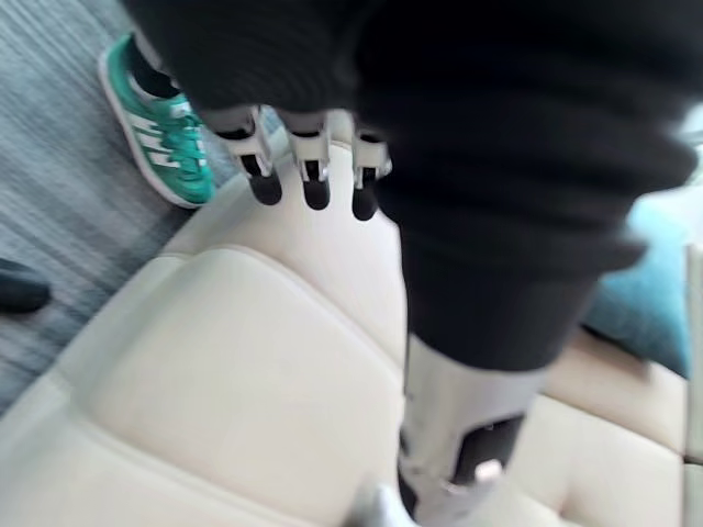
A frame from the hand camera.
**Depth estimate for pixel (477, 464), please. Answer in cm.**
7.8 cm.

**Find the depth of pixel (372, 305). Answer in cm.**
36.1 cm.

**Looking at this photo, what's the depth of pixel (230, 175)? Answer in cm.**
59.9 cm.

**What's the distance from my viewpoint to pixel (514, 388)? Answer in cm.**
6.4 cm.

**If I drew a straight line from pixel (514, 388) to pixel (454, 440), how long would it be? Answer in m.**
0.021 m.

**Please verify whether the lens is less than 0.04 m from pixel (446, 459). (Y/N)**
N.

